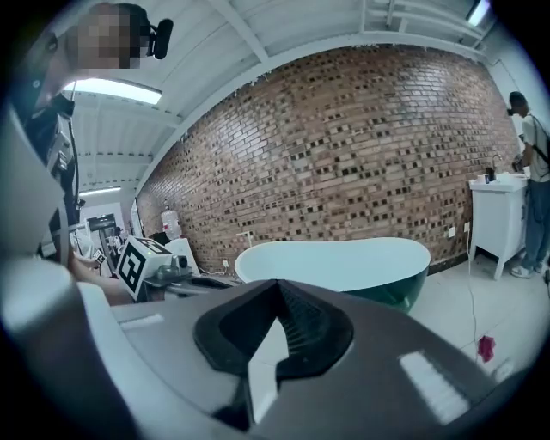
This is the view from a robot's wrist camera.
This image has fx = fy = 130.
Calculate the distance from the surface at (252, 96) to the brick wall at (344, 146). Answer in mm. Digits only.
1073

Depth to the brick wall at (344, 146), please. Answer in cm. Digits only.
89.2

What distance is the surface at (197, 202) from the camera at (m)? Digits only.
1.614

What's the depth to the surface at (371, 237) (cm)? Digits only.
93.7

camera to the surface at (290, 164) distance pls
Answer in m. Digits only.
1.075

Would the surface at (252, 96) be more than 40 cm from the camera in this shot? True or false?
true

